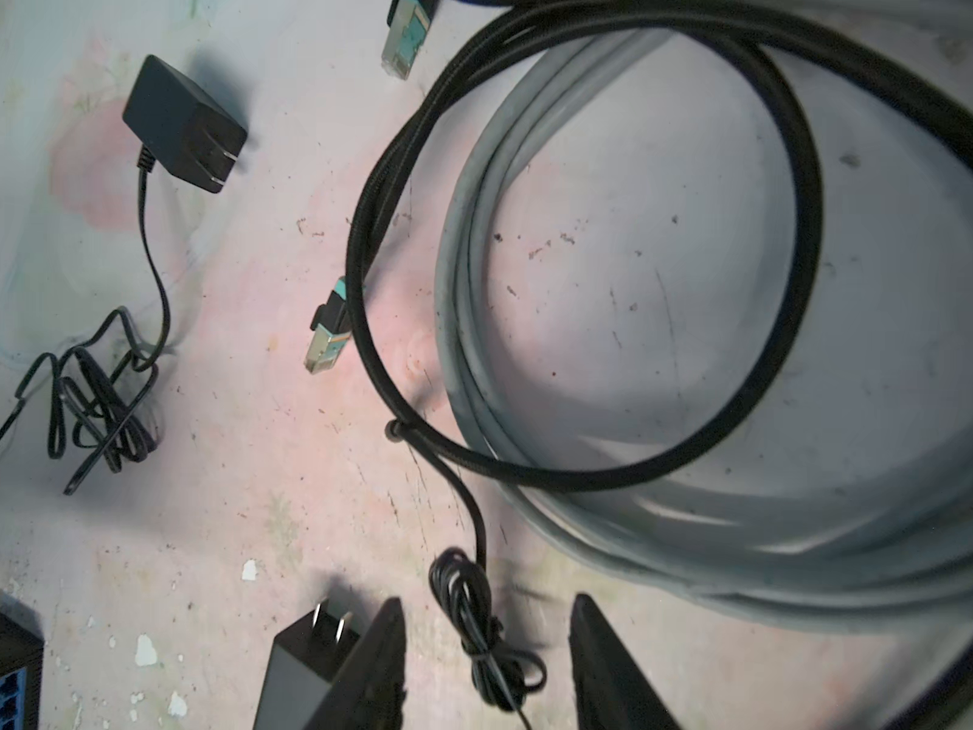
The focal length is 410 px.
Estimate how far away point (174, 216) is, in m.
0.229
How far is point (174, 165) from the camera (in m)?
0.192
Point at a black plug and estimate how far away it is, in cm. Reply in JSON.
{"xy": [182, 125], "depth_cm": 18.7}
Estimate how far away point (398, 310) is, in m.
0.174
